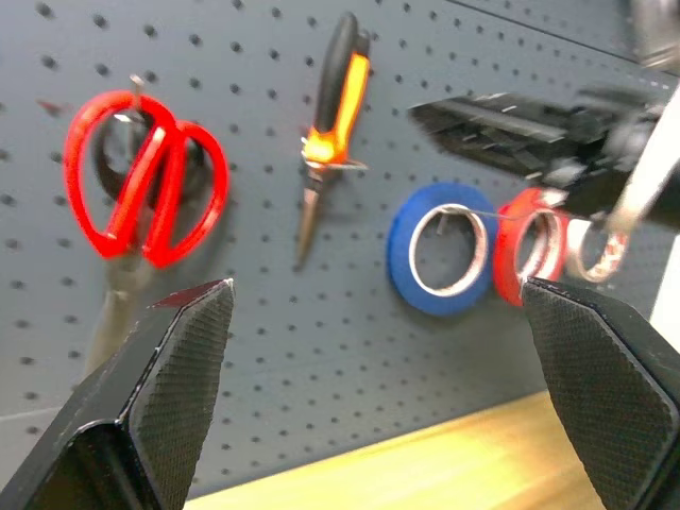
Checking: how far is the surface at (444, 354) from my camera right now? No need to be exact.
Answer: 435 mm.
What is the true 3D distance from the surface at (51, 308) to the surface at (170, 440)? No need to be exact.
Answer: Somewhere around 243 mm.
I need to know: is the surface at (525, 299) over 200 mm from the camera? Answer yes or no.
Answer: No
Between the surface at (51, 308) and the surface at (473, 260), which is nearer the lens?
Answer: Looks like the surface at (51, 308).
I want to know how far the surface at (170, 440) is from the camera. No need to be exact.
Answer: Close to 68 mm.
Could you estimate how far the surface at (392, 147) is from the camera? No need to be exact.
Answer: Roughly 334 mm from the viewpoint.
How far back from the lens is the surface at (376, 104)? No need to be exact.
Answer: The surface at (376, 104) sits about 318 mm away.
